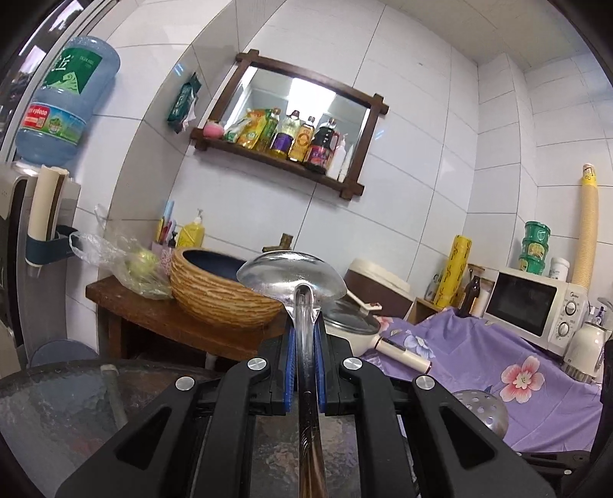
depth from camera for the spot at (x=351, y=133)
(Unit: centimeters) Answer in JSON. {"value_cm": 97.3}
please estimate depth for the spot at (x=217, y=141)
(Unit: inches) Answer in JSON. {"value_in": 31.5}
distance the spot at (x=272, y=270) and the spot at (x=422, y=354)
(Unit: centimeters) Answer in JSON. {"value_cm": 66.1}
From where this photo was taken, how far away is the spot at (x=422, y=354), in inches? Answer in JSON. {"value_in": 23.6}
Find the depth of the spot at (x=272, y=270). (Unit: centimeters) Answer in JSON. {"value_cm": 12.4}
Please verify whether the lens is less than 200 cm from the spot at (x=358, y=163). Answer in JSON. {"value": true}
